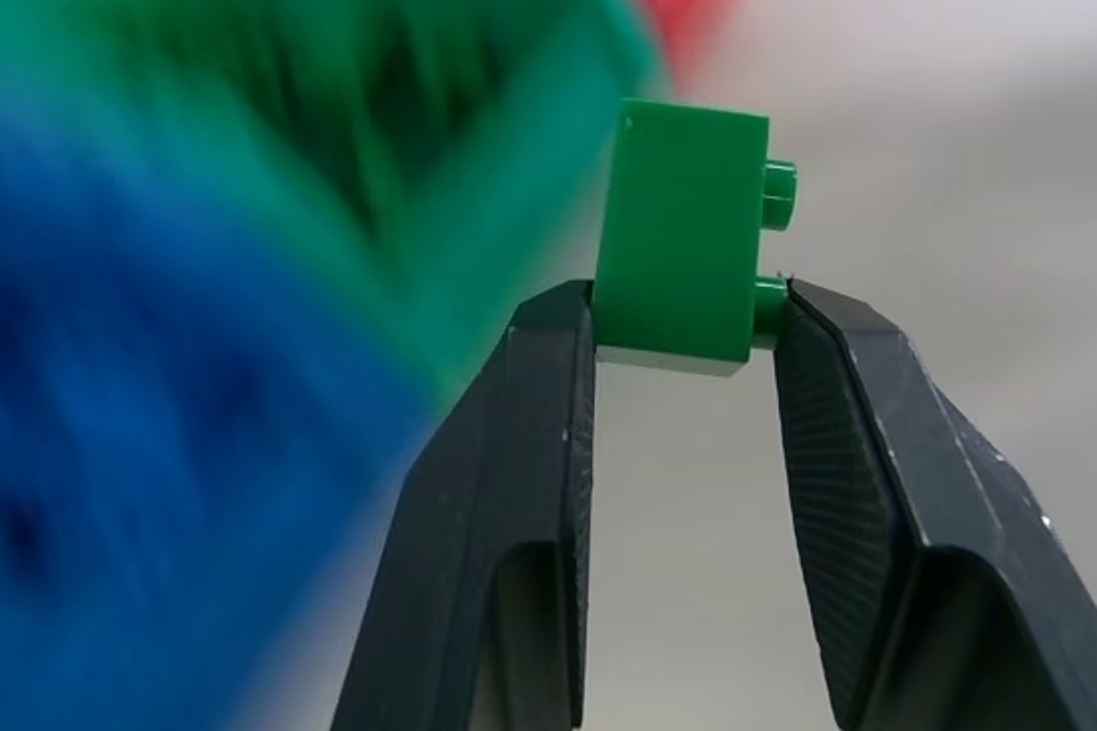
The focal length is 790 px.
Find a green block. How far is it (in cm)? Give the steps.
Pixel: (681, 265)
Opposite edges: (679, 369), (713, 109)
Apparent span = √((713 − 679)² + (369 − 109)²) = 262 px
Physical span ≈ 3.2 cm
Depth = focal length × physical span ÷ apparent span = 790 × 3.2 ÷ 262 = 9.6 cm
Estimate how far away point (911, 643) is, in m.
0.061
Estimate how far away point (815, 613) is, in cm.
7.4
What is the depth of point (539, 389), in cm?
7.1
